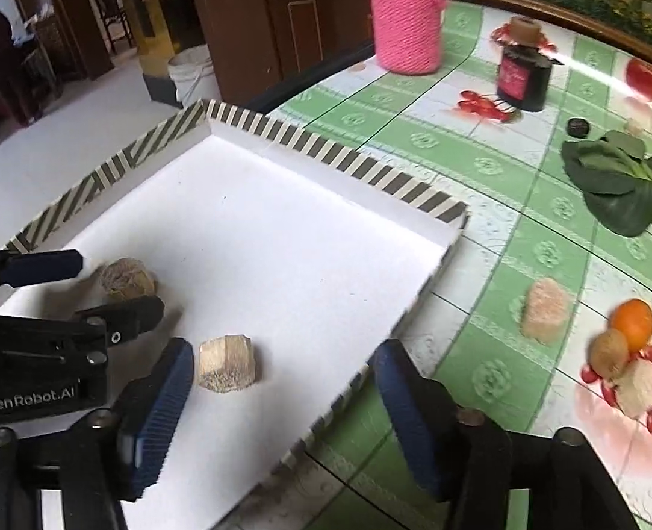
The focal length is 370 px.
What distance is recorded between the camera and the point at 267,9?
110.8 cm

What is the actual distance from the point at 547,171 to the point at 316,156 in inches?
7.46

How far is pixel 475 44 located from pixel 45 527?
25.06 inches

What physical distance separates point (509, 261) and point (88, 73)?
3878mm

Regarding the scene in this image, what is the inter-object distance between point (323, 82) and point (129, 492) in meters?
0.39

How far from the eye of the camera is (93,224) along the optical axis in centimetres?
23.6

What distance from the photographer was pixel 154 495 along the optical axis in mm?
134

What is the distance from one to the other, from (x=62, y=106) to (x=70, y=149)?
1092mm

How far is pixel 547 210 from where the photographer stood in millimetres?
232

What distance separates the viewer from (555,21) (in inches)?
28.56

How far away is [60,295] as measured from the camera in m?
0.21

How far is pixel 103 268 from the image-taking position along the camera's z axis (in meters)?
0.22

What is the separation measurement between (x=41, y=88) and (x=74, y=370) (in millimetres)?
3992

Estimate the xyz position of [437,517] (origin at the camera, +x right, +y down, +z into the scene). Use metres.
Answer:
(0.051, 0.109, 0.128)

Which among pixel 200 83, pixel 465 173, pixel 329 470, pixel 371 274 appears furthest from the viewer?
pixel 200 83

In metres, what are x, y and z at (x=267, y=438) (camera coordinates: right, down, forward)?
(-0.025, 0.079, 0.154)

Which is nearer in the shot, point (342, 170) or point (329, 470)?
point (329, 470)

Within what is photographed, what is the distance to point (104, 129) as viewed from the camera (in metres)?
1.95

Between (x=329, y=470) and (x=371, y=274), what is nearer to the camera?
(x=329, y=470)

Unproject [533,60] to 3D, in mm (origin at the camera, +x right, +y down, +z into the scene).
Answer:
(212, -195, 283)

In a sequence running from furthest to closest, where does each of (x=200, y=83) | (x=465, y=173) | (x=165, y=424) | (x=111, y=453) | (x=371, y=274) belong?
(x=200, y=83), (x=465, y=173), (x=371, y=274), (x=165, y=424), (x=111, y=453)

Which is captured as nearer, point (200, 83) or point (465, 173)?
point (465, 173)

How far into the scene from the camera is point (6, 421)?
0.08 m
